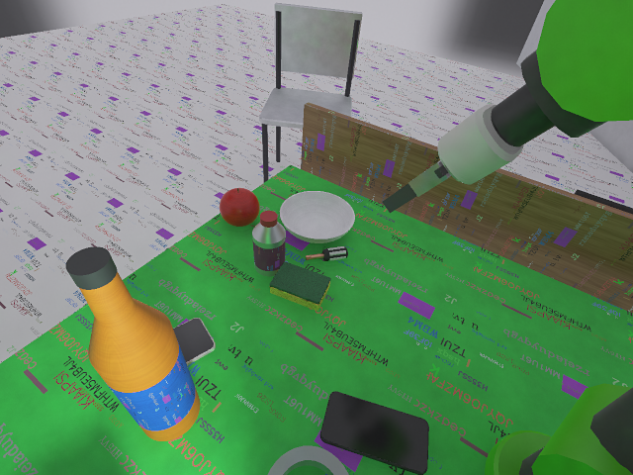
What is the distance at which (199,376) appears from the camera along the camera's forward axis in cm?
50.7

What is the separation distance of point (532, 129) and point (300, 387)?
0.432m

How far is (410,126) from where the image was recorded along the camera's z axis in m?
2.745

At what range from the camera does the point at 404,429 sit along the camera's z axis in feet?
1.534

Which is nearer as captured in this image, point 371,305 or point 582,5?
point 582,5

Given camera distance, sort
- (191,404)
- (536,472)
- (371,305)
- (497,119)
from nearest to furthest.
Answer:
(497,119) → (536,472) → (191,404) → (371,305)

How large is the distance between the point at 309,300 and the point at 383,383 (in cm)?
17.5

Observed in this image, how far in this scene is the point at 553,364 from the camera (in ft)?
1.856

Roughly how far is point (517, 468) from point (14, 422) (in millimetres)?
639

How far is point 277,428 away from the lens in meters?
0.464

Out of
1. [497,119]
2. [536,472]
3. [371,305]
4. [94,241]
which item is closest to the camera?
[497,119]

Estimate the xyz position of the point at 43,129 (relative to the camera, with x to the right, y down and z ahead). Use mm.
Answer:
(-1804, -714, 2272)

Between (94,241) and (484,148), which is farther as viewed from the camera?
(94,241)

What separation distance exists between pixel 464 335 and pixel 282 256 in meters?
0.347

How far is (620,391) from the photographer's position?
13.71 inches

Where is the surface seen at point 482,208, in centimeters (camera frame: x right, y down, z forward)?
(37.7, -6.6, 78.3)

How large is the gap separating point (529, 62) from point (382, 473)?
47.3cm

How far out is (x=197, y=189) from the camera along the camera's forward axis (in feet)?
6.326

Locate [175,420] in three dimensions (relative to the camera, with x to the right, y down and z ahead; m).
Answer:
(-0.170, 0.220, 0.415)

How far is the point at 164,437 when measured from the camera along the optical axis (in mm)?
435

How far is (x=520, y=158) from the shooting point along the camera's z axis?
8.167 ft

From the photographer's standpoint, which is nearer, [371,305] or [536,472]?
[536,472]

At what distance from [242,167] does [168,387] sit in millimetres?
1876
